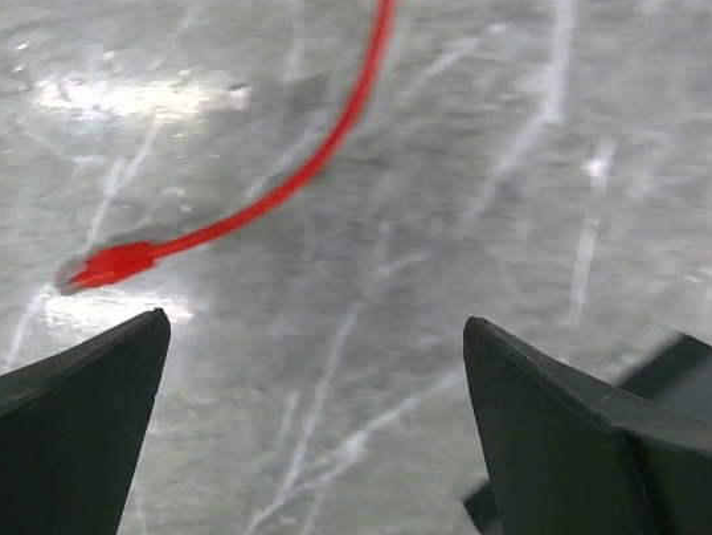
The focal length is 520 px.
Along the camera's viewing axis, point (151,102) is 21.2 cm out.
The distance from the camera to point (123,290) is 22.9 cm.
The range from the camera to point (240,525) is 27.3 cm.
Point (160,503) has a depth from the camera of 26.0 cm.
